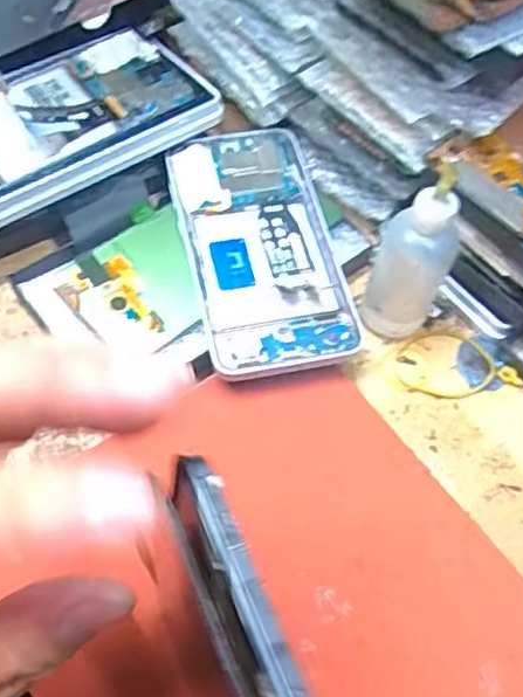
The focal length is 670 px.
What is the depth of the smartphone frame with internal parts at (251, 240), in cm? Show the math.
Opposite edges: (234, 133), (293, 372)
Real size ≈ 13.5 cm
Size in the image = √((293 - 234)² + (372 - 133)²) = 246 px
Distance = focal length · real size / size in the image = 670 · 13.5 / 246 = 36.8 cm
